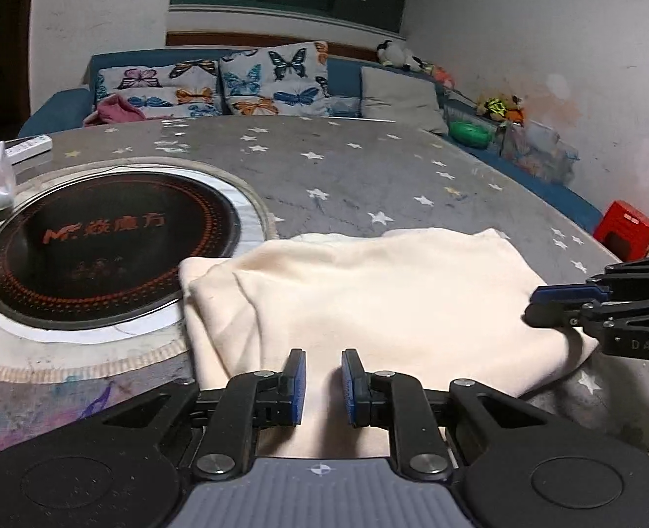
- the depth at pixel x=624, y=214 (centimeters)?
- roughly 131.3 centimeters
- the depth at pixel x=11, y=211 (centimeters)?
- roughly 26.3 centimeters
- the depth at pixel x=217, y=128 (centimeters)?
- roughly 51.3 centimeters
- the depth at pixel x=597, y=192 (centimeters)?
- roughly 168.0 centimeters
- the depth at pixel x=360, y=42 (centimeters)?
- roughly 254.9 centimeters
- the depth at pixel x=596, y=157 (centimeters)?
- roughly 163.6 centimeters
